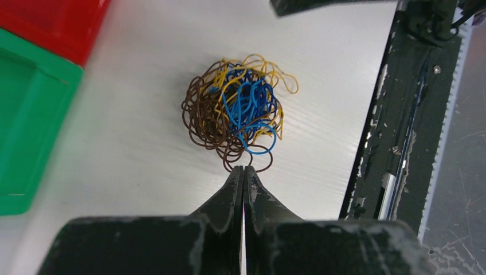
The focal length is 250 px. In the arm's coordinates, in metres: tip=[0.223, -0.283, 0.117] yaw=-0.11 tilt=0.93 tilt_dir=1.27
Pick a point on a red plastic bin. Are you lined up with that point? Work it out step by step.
Red plastic bin: pixel (58, 24)
Going straight down, the gripper lands at: (220, 159)
Error right in the picture ≈ -0.124 m
Error up in the picture ≈ 0.102 m
Picture right, in the arm's axes = (cos(yaw), sin(yaw)) = (cos(-0.11), sin(-0.11)) = (0.994, -0.110)
Picture up, in the arm's axes = (-sin(yaw), cos(yaw)) = (0.110, 0.994)
Move = error right × picture right + error up × picture up = -0.124 × (0.994, -0.110) + 0.102 × (0.110, 0.994) = (-0.112, 0.115) m
Target = tip + move = (0.223, -0.283) + (-0.112, 0.115) = (0.111, -0.168) m
Distance to move = √((-0.112)² + 0.115²) = 0.161 m
Lined up (within 0.02 m)? 0.161 ≥ 0.02, so no
